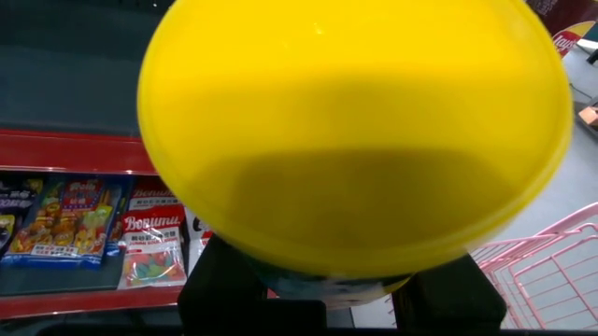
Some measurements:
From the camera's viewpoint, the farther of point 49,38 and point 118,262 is point 118,262.
